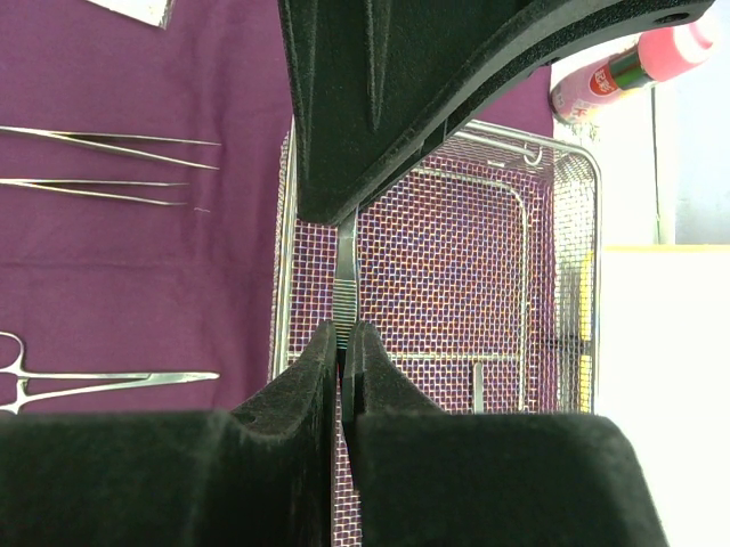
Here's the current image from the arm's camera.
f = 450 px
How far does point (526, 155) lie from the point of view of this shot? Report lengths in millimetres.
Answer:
About 337 millimetres.
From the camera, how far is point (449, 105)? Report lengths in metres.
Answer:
Roughly 0.114 metres from the viewpoint.
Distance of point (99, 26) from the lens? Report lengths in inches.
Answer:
That's 11.4 inches.
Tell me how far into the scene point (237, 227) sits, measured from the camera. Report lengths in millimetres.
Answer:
313 millimetres, roughly.
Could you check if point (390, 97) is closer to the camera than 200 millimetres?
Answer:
yes
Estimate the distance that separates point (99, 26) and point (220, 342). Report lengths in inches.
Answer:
It's about 8.7 inches.
